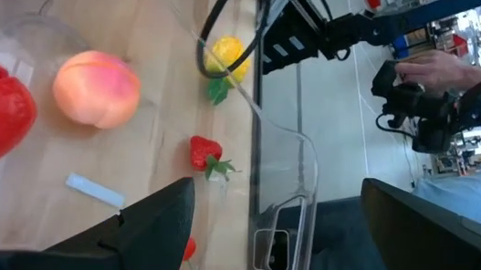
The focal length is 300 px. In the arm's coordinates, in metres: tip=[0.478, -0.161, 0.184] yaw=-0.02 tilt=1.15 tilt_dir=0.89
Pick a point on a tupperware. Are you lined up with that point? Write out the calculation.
Tupperware: at (283, 169)
Going straight down, the gripper lands at: (69, 230)
Offset right in the picture ≈ 0.265 m
Offset up in the picture ≈ 0.120 m
Picture right, in the arm's axes = (cos(yaw), sin(yaw)) = (cos(-0.02), sin(-0.02)) = (1.000, -0.020)
Picture up, in the arm's axes = (-sin(yaw), cos(yaw)) = (0.020, 1.000)
Move = offset right * picture right + offset up * picture up = 0.265 * (1.000, -0.020) + 0.120 * (0.020, 1.000) = (0.267, 0.115) m
Target = tip + move = (0.478, -0.161) + (0.267, 0.115) = (0.745, -0.046) m
Length of the move = sqrt(0.267^2 + 0.115^2) = 0.291 m
Lined up (within 0.02 m)? 0.291 >= 0.02, so no
